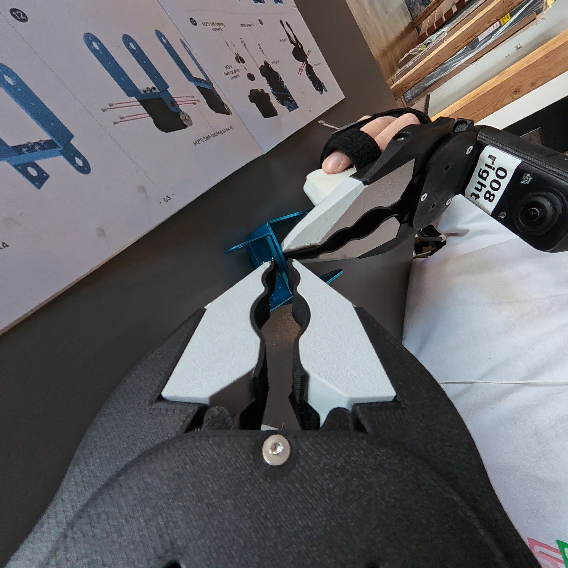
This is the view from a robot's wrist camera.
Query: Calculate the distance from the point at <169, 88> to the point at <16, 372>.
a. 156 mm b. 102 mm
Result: a
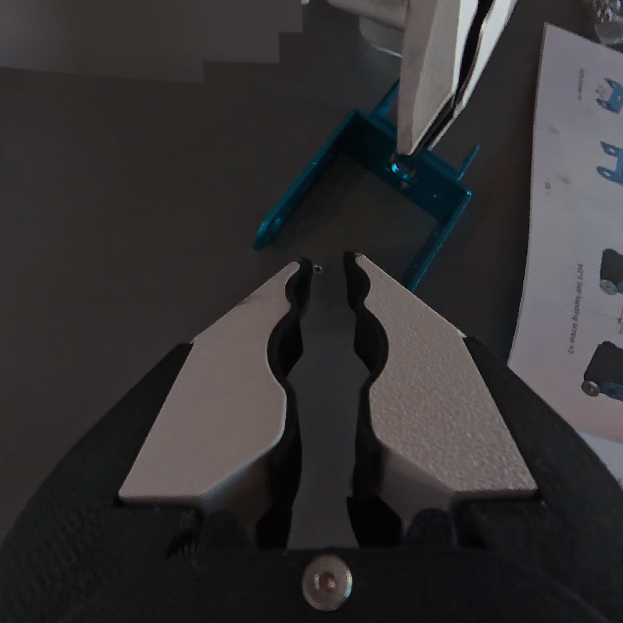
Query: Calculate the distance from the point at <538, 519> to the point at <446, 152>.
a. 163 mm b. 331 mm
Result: a
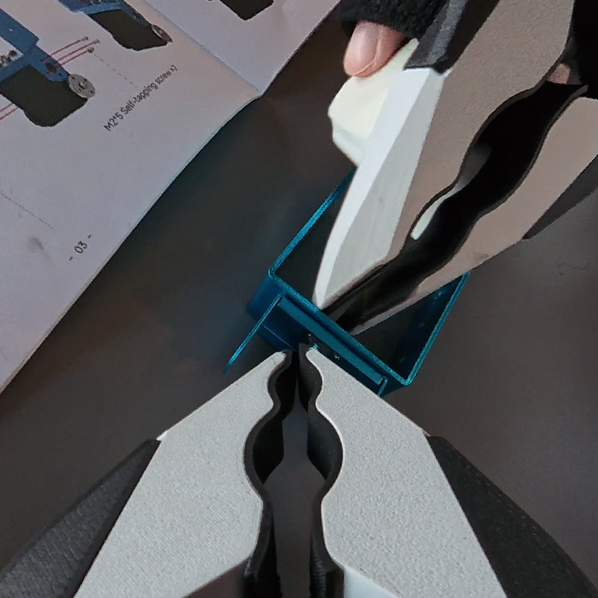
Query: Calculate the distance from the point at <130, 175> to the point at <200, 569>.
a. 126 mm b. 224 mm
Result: a
